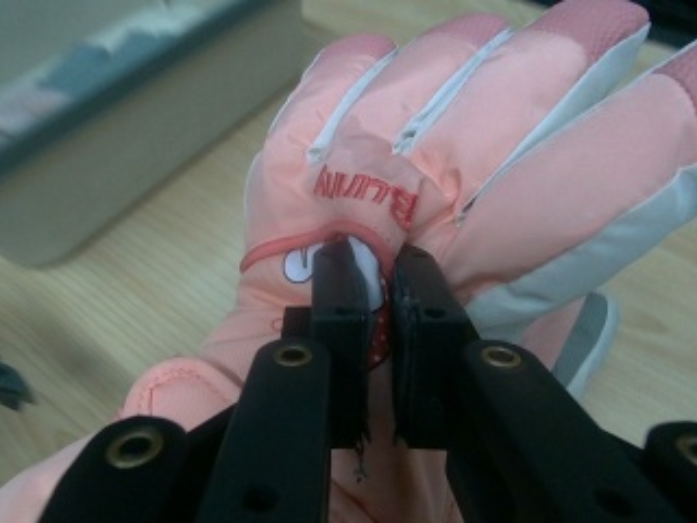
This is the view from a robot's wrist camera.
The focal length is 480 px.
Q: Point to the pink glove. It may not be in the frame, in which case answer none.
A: (471, 164)
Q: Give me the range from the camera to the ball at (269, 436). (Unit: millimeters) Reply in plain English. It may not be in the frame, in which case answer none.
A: none
